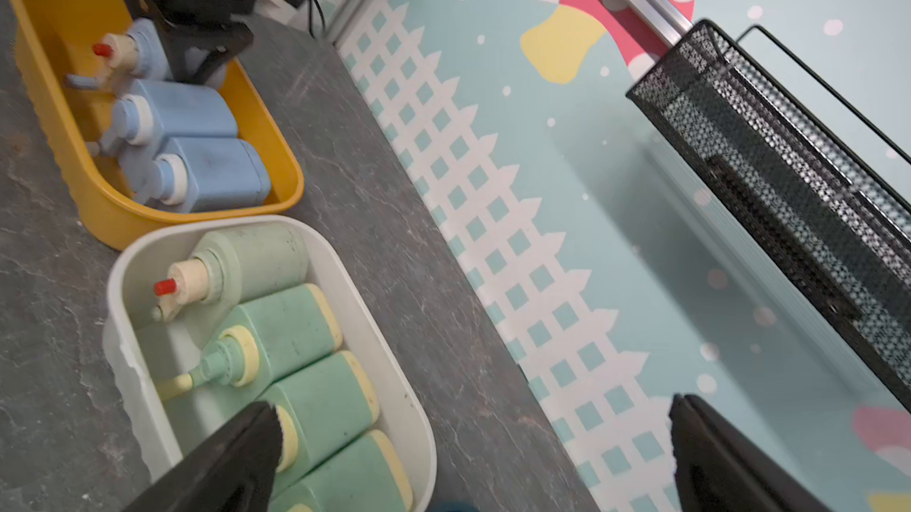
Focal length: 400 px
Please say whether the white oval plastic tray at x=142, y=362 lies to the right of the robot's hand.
No
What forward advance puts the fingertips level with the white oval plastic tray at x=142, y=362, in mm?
Approximately 94 millimeters
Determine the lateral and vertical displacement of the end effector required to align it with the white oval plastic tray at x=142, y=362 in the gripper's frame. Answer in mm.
181 millimeters left and 81 millimeters down
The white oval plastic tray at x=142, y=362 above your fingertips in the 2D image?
Yes
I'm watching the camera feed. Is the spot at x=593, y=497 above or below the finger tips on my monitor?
Below
